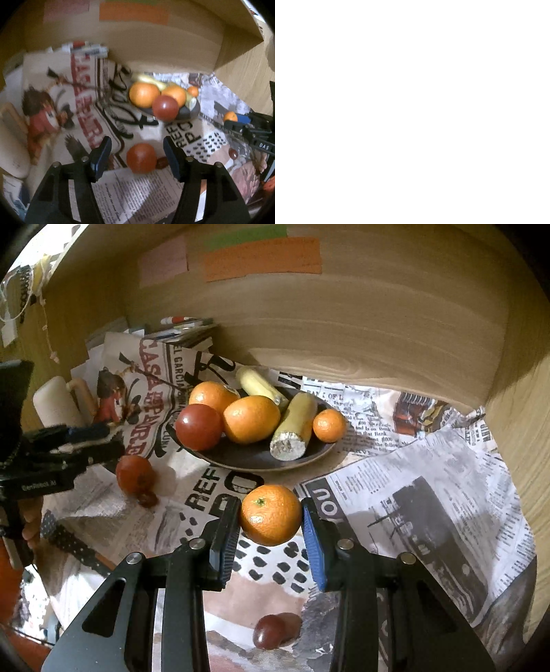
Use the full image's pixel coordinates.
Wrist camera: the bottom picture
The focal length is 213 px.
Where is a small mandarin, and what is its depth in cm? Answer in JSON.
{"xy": [329, 425], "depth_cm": 21.2}
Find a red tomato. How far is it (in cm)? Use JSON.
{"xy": [199, 427], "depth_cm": 19.5}
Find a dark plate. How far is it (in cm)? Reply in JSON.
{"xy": [302, 455], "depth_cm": 21.9}
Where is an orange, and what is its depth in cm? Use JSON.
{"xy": [270, 514], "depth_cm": 9.8}
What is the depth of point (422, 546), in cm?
14.5
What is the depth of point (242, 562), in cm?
15.4
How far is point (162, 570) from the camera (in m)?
0.062
